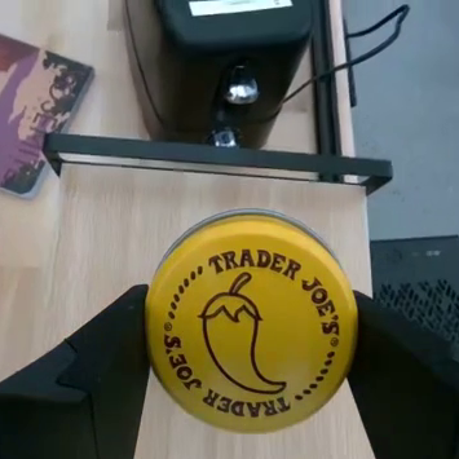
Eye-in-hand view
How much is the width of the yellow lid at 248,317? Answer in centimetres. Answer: 4.5 centimetres
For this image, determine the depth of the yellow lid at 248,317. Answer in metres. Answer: 0.087 metres
